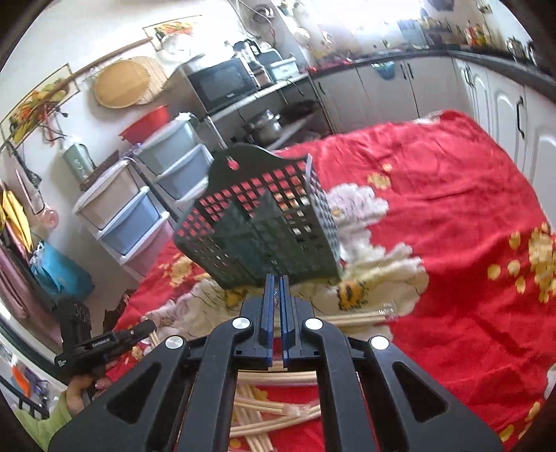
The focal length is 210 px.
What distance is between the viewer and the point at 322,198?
0.214 metres

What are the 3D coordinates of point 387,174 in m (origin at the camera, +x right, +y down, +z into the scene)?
(0.179, -0.087, 0.302)

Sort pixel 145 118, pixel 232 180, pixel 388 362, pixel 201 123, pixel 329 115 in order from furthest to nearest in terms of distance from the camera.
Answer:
pixel 329 115 > pixel 201 123 > pixel 145 118 > pixel 232 180 > pixel 388 362

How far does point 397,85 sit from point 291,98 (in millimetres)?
1002

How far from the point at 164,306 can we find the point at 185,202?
73.3cm

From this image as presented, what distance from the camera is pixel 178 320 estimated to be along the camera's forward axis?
28.7 centimetres

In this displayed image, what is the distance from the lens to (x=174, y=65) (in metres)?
1.014

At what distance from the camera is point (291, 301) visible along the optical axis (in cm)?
9.8

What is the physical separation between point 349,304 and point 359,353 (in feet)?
0.445

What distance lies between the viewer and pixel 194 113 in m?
0.976

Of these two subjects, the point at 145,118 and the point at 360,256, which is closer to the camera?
the point at 360,256

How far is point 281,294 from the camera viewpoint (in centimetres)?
10.3

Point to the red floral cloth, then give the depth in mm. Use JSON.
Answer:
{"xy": [452, 209], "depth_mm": 196}

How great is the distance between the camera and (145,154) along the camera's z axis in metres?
0.767

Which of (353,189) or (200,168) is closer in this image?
(353,189)

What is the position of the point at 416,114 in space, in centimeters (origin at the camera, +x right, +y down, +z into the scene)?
(111.4, -91.3, 124.3)

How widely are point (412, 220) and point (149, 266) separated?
3.329 ft

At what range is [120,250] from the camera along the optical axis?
2.528 ft
